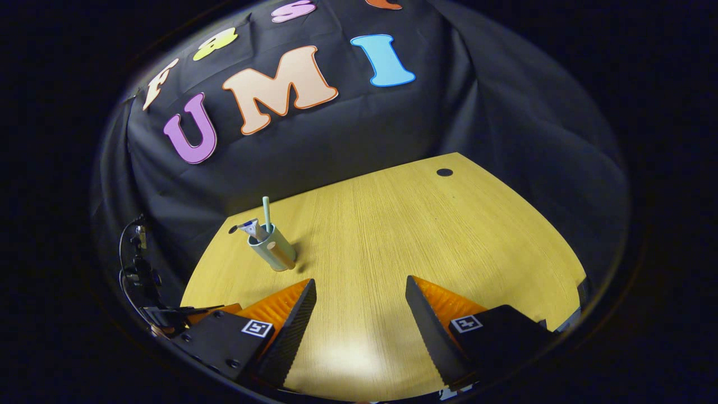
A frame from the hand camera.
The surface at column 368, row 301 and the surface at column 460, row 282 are 0.165 m apart.
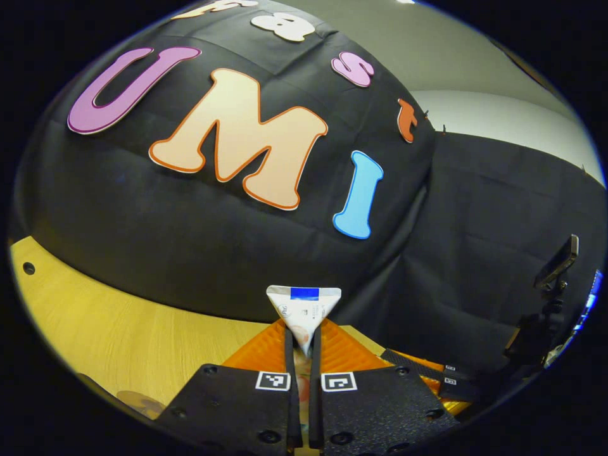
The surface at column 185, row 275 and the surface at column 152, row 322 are 0.147 m apart.
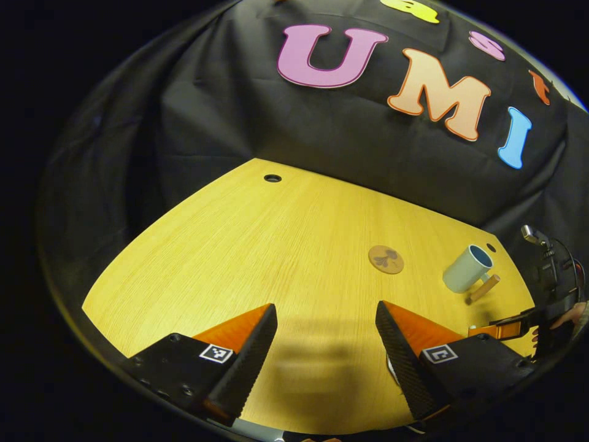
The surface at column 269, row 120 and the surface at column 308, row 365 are 0.686 m apart.
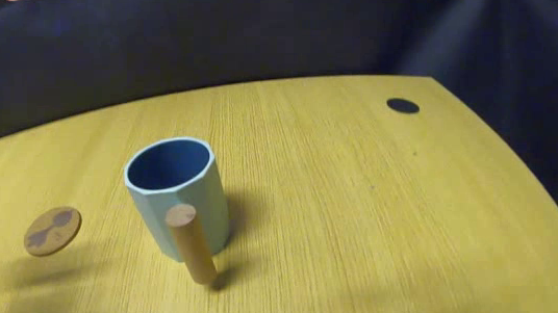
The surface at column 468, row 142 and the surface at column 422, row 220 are 0.212 m apart.
